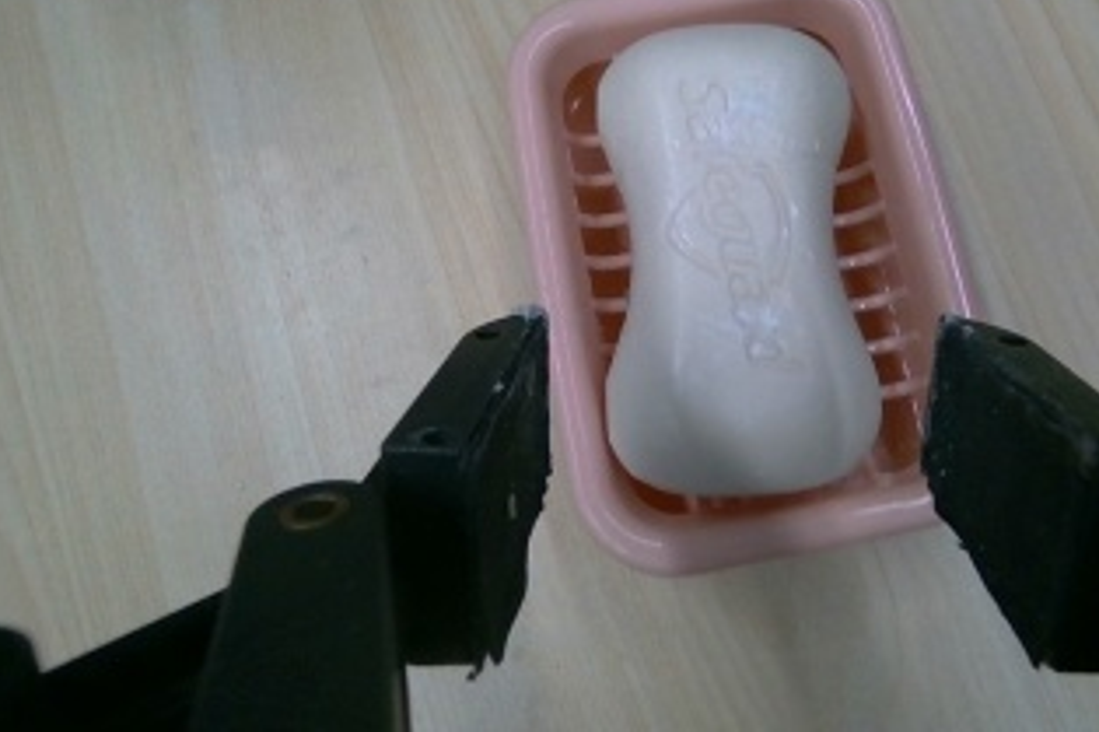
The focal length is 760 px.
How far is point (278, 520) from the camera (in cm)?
6.4
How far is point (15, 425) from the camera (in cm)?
17.9
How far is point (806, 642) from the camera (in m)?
0.167
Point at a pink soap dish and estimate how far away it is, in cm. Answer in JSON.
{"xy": [677, 534], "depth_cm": 14.0}
